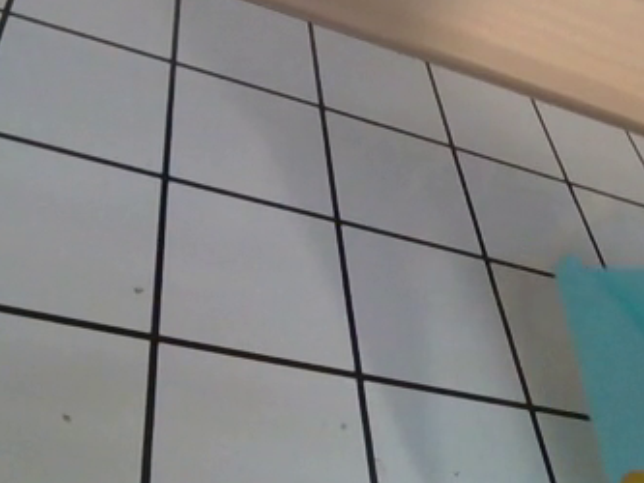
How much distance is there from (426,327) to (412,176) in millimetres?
119

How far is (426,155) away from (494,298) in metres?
0.11

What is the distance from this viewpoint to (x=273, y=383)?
1.115ft

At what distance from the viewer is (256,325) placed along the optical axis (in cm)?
35.7

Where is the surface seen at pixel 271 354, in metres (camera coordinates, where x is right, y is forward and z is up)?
(-0.023, 0.350, -0.052)

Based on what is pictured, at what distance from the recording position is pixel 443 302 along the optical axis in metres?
0.42

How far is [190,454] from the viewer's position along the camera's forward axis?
30.0 cm

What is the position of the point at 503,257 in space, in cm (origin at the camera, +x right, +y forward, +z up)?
(11.0, 47.6, -1.0)

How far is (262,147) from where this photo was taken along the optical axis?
442mm

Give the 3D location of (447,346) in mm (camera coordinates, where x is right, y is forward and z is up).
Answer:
(65, 405, -55)

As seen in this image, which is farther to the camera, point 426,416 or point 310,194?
point 310,194

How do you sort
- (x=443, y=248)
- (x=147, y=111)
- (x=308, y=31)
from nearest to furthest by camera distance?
(x=147, y=111), (x=443, y=248), (x=308, y=31)

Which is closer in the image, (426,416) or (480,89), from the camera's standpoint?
(426,416)

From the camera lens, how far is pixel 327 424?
339 mm

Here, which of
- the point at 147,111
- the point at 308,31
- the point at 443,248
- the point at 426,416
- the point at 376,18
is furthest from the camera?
the point at 376,18

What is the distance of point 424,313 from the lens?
41.3 cm

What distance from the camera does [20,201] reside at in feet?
1.12

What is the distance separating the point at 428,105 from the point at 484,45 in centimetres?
11.5

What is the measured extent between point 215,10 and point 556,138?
28.2cm

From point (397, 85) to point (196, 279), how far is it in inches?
10.27

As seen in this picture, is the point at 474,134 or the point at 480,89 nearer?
the point at 474,134

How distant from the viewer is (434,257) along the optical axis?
44.6 cm

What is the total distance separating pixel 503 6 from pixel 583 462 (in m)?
0.37
